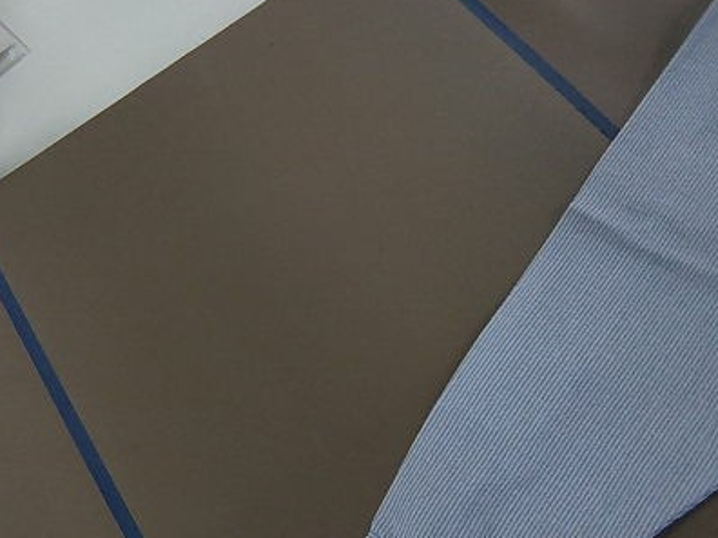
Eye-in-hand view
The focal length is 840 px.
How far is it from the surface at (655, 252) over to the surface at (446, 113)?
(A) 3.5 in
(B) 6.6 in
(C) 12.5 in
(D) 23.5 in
(B)
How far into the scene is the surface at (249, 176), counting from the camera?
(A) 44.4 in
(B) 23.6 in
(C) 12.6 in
(B)
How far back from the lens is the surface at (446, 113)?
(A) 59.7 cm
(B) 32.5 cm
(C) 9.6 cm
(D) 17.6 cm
(A)
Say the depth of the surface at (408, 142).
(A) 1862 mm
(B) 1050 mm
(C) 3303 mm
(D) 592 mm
(D)
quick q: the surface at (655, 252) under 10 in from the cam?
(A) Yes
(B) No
(B)
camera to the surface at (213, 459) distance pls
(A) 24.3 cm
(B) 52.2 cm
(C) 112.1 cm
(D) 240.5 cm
(B)
